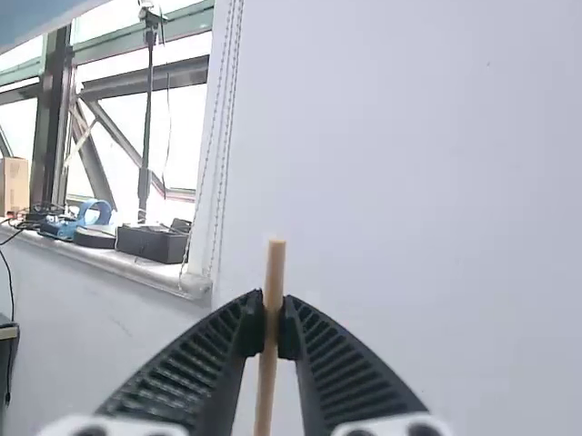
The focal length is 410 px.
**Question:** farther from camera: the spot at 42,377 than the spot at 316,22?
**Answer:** Yes

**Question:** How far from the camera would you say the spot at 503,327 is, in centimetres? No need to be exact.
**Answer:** 39

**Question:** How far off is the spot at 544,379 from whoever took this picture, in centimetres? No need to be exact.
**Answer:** 37

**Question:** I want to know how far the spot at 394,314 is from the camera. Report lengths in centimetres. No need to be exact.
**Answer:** 45

